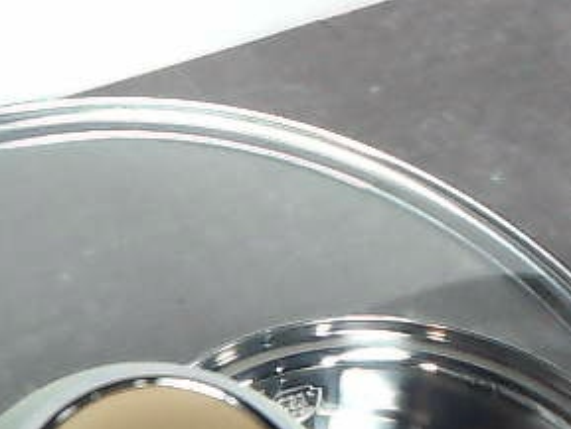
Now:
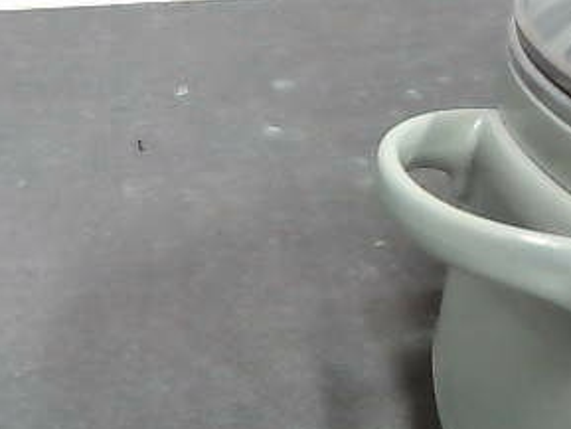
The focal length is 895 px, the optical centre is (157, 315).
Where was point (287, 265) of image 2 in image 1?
out of view
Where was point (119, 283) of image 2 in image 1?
out of view
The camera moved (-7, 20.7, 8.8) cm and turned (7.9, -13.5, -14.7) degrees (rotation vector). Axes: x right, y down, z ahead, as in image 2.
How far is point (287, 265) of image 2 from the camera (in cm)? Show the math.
In image 1: out of view, so can't triangulate
Estimated depth ≈ 39.7 cm
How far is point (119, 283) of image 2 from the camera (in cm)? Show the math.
In image 1: out of view, so can't triangulate
Estimated depth ≈ 39.1 cm
